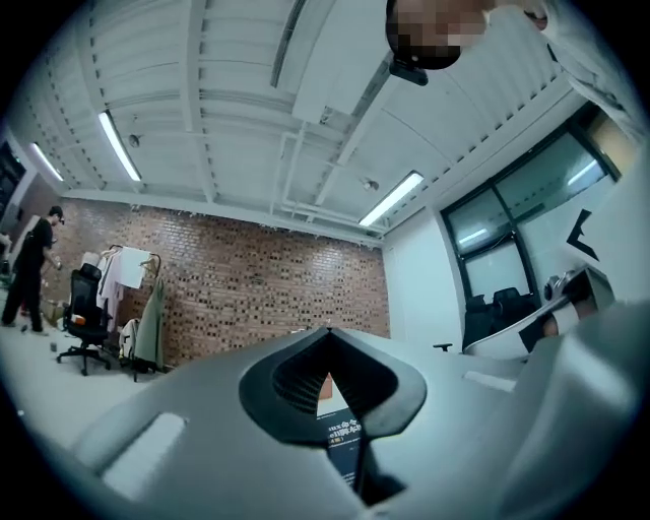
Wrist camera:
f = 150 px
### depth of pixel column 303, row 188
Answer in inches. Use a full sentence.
The estimated depth of pixel column 303, row 188 from the camera is 88 inches.

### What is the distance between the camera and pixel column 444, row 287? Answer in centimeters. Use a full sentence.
Along the camera's viewing axis, pixel column 444, row 287 is 180 centimeters out.

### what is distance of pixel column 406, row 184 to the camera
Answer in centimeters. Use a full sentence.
In this image, the depth of pixel column 406, row 184 is roughly 159 centimeters.

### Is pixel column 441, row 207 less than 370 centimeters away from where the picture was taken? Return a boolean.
True

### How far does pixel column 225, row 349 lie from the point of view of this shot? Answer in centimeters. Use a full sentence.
The distance between the lens and pixel column 225, row 349 is 159 centimeters.

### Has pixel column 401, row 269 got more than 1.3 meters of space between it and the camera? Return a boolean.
True

